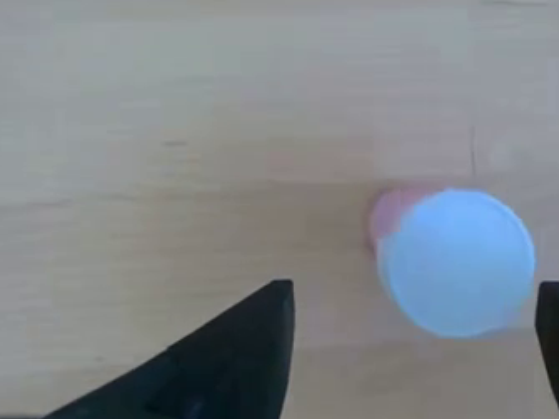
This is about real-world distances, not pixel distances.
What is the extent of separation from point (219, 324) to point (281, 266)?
0.236 ft

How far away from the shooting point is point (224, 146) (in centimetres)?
15.4

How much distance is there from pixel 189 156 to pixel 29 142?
0.043m

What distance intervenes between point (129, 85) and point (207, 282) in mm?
58

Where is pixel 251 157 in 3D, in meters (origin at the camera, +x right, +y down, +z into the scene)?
(-0.007, -0.014, 0.154)

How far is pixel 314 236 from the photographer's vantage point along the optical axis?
15.4 cm

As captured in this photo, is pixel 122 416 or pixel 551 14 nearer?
pixel 122 416

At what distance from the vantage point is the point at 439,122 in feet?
0.484

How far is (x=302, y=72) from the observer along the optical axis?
150 mm

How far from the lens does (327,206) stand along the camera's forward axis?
0.152 metres

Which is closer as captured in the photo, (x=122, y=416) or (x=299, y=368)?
(x=122, y=416)

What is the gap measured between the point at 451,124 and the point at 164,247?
8.8cm

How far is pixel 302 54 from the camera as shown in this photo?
15.0 centimetres

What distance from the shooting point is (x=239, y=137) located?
153 millimetres

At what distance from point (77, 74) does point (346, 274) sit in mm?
92

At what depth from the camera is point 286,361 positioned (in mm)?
95

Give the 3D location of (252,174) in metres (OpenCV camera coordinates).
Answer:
(-0.007, -0.010, 0.154)

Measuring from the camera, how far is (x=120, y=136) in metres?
0.156

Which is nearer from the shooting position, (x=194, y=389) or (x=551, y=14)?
(x=194, y=389)

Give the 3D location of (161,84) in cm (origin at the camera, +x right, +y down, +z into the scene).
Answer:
(-3.1, -3.4, 15.4)

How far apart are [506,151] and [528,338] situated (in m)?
0.056
